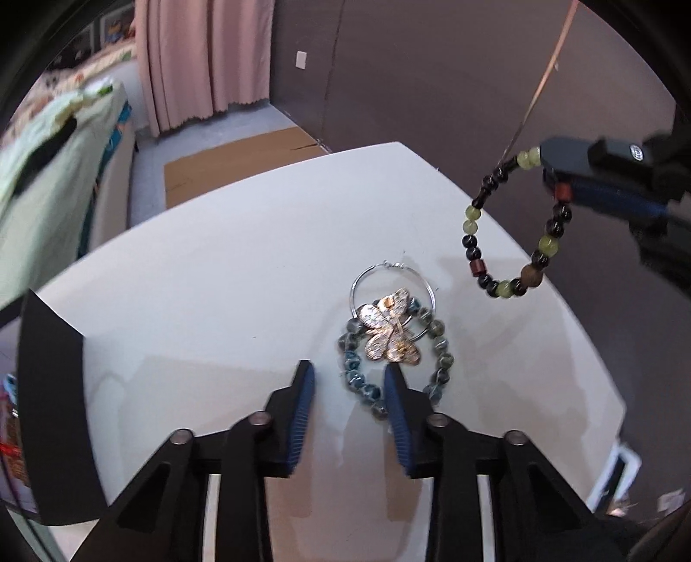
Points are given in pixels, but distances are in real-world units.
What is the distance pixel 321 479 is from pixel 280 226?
0.152 metres

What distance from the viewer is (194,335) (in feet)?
0.414

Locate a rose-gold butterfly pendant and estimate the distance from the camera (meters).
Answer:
(391, 333), 0.143 meters

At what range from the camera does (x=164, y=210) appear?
0.744 meters

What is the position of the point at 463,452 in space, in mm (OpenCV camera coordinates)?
(33, 43, 62)

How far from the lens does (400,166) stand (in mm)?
225

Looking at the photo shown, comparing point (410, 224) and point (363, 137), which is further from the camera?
point (363, 137)

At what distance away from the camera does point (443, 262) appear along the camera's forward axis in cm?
17.3

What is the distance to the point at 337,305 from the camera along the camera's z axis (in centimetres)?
14.8

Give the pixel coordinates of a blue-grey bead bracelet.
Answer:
(354, 376)

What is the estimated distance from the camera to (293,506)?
0.093 m

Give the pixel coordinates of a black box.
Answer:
(52,411)

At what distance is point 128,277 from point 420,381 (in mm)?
197

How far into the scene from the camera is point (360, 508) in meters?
0.096

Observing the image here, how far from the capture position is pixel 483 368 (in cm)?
13.9

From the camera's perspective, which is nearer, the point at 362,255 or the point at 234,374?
the point at 234,374

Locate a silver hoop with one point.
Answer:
(393, 285)

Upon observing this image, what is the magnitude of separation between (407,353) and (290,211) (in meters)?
0.124

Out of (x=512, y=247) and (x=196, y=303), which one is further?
(x=512, y=247)

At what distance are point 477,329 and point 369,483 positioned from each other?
0.109 metres

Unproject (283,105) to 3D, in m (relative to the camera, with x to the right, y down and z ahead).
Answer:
(-0.345, -1.060, 1.134)
